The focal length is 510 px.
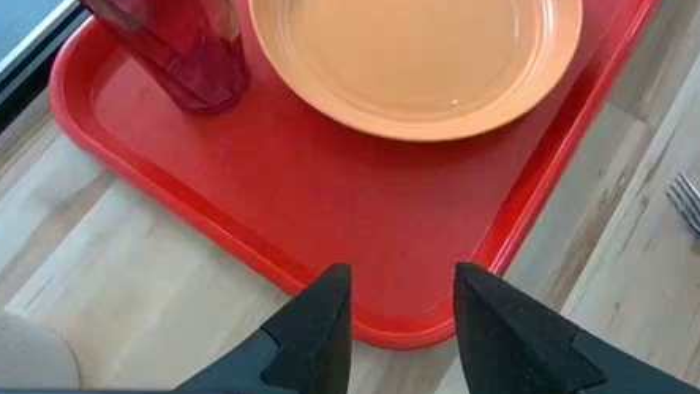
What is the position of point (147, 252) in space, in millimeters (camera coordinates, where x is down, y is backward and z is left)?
(38, -353, 138)

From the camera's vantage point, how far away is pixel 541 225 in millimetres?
363

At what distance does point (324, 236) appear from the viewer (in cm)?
35.7

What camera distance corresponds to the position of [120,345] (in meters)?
0.334

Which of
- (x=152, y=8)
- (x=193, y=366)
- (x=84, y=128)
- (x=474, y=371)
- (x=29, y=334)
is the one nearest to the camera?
(x=474, y=371)

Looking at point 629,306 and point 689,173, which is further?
point 689,173

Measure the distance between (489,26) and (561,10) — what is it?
55 millimetres

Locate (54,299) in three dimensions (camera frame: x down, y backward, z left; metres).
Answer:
(0.068, -0.342, 0.196)

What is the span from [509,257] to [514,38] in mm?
178

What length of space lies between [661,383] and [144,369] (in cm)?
33.0

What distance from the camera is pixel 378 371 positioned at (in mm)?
331

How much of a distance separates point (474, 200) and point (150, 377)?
24.8cm

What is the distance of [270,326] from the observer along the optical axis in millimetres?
75

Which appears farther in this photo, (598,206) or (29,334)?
(598,206)

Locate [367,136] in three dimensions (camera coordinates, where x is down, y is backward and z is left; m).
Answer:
(-0.045, -0.381, -0.013)

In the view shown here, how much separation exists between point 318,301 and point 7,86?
387 millimetres

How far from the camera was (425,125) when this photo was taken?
14.41 inches

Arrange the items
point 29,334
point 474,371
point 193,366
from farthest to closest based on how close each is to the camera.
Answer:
point 193,366
point 29,334
point 474,371

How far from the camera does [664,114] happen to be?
392 millimetres

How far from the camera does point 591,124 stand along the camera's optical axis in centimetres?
38.9

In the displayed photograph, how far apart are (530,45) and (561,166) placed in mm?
101

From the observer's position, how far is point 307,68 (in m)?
0.389

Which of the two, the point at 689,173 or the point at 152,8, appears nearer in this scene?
the point at 152,8
